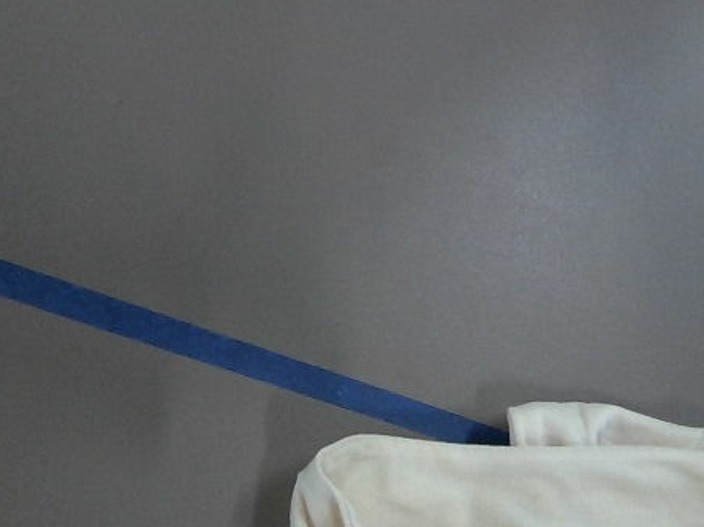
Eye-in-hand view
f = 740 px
Tell me how far into the scene the surface at (81, 396) sits, measured from the camera. (in m)
0.223
How far from the camera would you say the surface at (397, 391) is? (in m)
0.250
I'd like the distance from the camera to the surface at (261, 496). (in m)
0.230
Can you tell how far the surface at (26, 385) is from the camera? (in m)
0.220
Depth reading at the surface at (109, 100)? (in m)
0.245
What distance is the surface at (0, 494) from the camera at? (in m)
0.212
Estimate depth: the surface at (13, 206). (in m)
0.230
